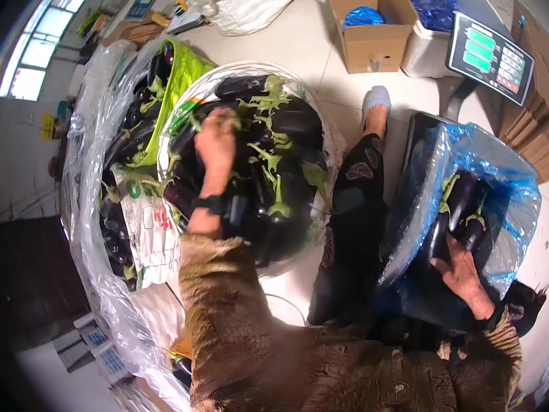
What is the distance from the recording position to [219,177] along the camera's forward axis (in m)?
0.371

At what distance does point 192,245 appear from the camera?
1.053 ft

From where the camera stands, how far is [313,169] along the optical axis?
0.383 m

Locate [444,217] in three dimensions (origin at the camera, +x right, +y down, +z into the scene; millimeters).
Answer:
(334, 28, 319)

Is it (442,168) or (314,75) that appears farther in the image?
(314,75)

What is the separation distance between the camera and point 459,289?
0.229m

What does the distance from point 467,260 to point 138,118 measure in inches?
43.77

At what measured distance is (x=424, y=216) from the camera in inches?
11.03

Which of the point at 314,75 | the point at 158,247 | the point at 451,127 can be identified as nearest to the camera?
the point at 451,127

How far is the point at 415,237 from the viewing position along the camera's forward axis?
29.0 centimetres

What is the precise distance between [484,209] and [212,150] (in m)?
0.610

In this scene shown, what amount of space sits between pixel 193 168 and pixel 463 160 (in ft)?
2.251

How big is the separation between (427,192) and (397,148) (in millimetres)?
393

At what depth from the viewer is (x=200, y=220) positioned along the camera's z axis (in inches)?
13.42

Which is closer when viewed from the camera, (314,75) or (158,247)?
(314,75)

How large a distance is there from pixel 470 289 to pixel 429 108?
0.600m

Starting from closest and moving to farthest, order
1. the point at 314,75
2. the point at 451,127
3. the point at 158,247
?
the point at 451,127
the point at 314,75
the point at 158,247

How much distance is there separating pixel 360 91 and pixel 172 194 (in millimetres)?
668

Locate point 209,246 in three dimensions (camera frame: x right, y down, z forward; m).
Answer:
(-0.105, 0.066, 0.326)

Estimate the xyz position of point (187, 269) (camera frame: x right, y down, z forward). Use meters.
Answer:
(-0.141, 0.102, 0.309)

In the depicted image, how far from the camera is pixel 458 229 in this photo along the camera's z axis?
33.7 centimetres

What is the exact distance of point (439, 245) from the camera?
32.7 centimetres
